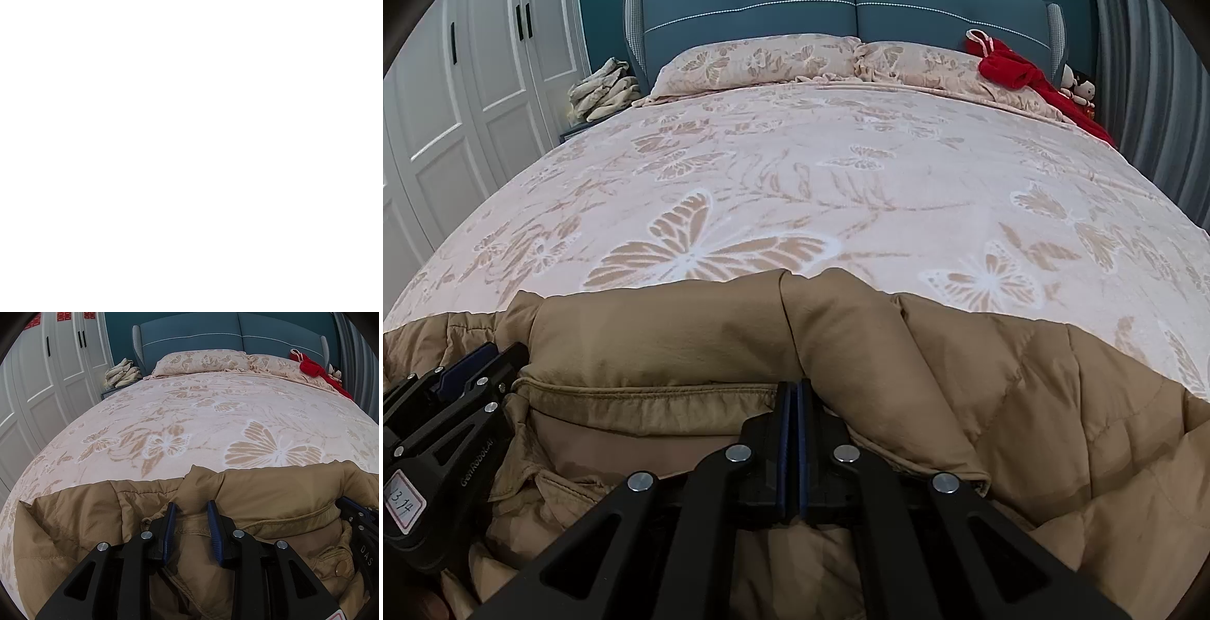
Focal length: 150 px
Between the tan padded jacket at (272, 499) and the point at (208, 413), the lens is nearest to the tan padded jacket at (272, 499).
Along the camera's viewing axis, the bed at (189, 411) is 0.272 m out.
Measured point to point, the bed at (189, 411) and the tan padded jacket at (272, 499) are 0.231 m apart.
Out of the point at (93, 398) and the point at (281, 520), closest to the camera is the point at (281, 520).
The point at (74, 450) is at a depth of 0.236 m.
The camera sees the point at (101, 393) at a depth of 1.160 m.
